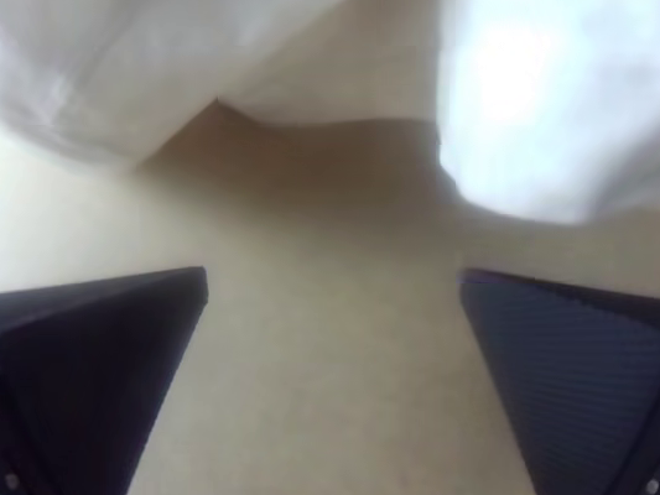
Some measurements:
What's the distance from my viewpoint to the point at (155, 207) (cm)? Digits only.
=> 19.5
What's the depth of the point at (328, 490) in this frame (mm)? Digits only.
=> 132
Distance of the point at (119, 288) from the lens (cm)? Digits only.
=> 7.6
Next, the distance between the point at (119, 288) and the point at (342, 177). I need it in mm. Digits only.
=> 146
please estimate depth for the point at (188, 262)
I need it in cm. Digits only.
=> 18.0
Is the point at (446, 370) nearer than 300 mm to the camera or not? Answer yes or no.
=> yes
